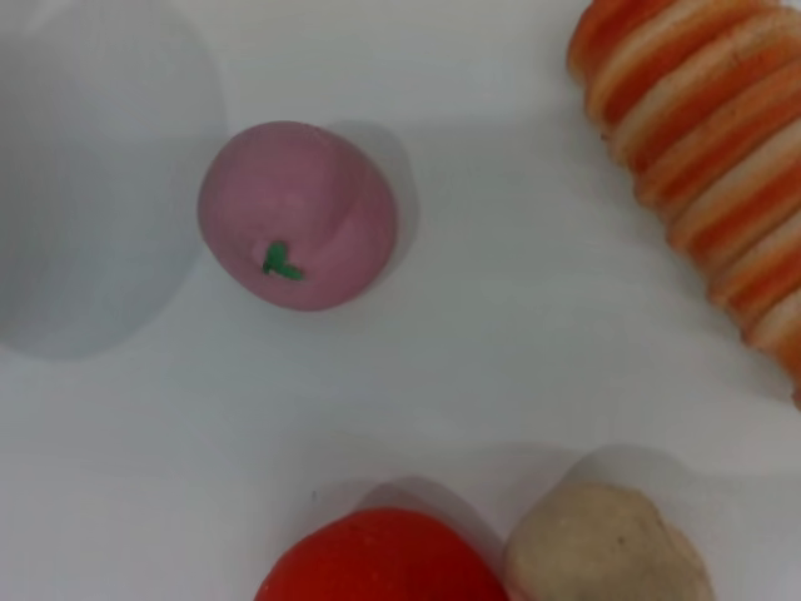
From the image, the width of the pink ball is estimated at 0.064 m.
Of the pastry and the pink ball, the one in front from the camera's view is the pastry.
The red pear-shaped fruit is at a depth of 0.213 m.
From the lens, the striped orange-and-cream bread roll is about 0.199 m away.
